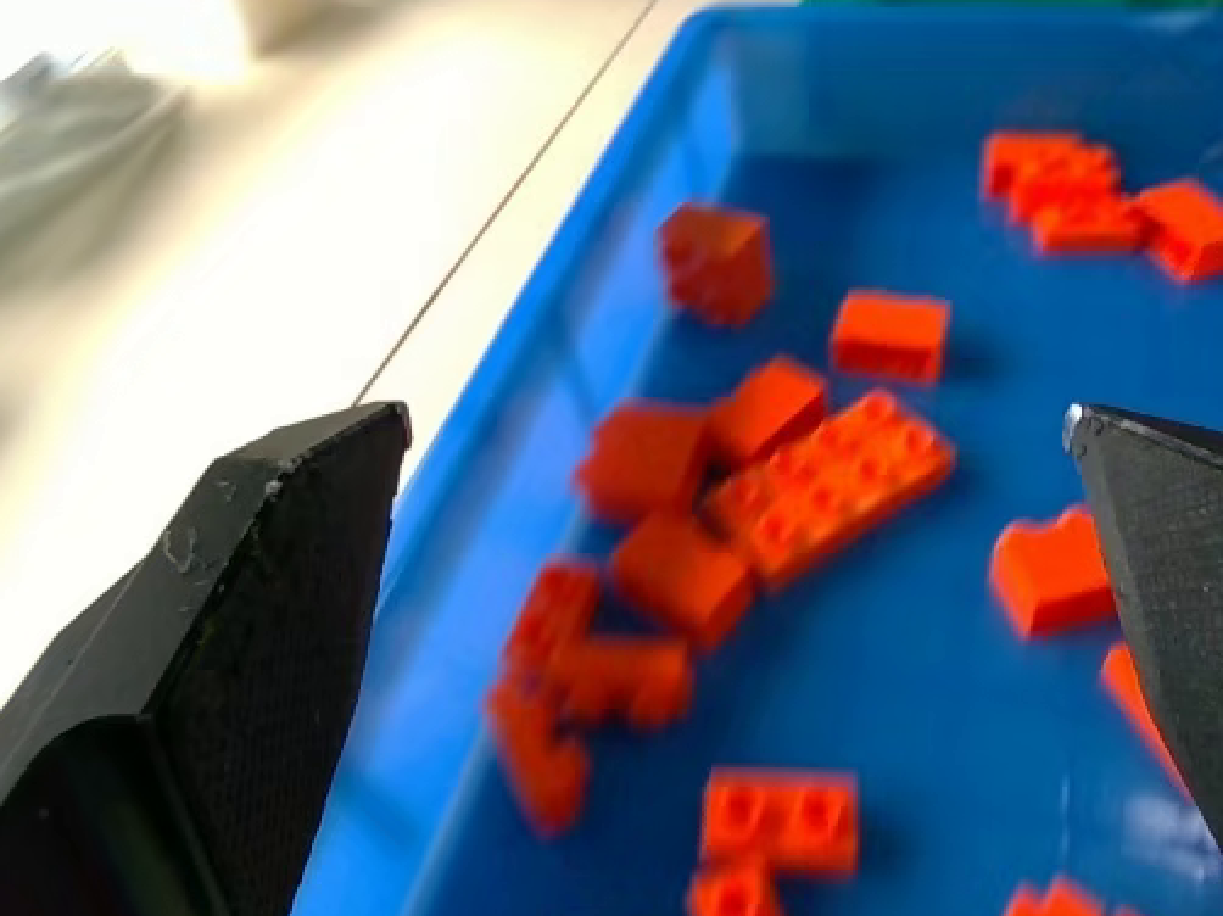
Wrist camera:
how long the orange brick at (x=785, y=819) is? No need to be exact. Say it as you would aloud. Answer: three centimetres
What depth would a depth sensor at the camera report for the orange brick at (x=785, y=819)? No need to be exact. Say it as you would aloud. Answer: eighteen centimetres
